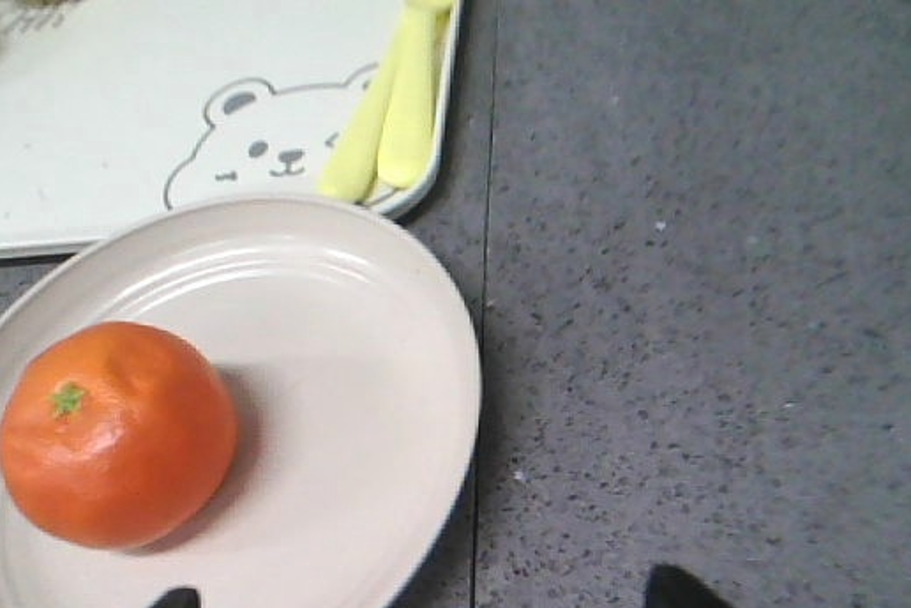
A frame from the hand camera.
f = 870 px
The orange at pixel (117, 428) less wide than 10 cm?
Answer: Yes
